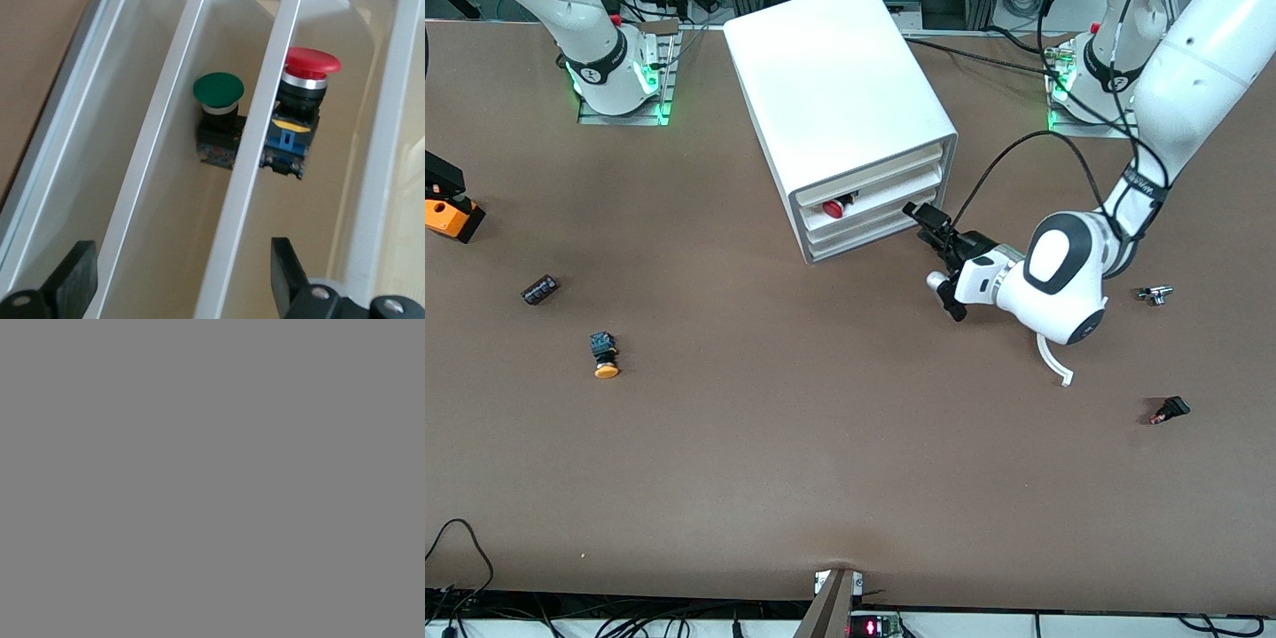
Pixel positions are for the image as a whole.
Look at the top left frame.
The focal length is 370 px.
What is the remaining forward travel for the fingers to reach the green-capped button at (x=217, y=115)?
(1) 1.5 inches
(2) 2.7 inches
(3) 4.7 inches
3
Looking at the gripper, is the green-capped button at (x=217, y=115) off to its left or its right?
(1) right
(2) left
1
